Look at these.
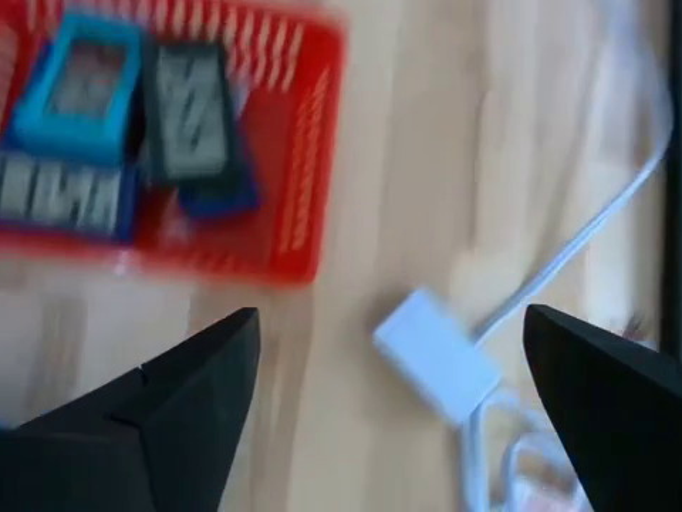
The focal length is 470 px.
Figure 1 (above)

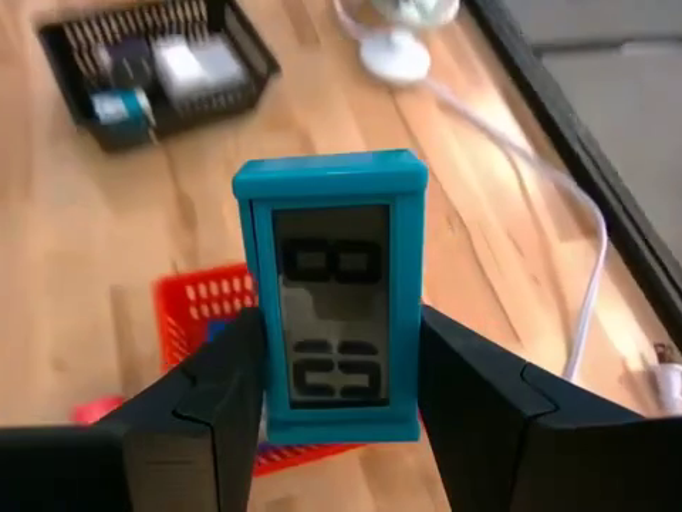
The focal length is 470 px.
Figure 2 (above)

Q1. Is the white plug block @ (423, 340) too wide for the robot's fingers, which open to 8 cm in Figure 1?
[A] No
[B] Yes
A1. [A]

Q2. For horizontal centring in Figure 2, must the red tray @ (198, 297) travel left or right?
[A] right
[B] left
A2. [A]

